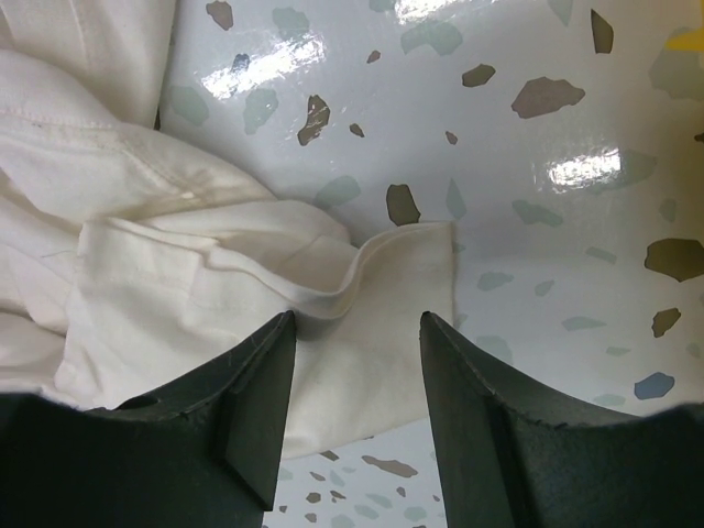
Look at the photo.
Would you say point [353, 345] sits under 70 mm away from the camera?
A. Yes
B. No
B
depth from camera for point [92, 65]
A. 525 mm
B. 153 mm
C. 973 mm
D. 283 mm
B
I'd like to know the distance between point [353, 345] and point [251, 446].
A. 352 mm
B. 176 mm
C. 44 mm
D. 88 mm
D
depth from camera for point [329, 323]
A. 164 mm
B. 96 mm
A
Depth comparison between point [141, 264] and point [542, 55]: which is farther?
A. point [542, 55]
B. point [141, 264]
B
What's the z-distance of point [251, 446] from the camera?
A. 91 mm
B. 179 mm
A
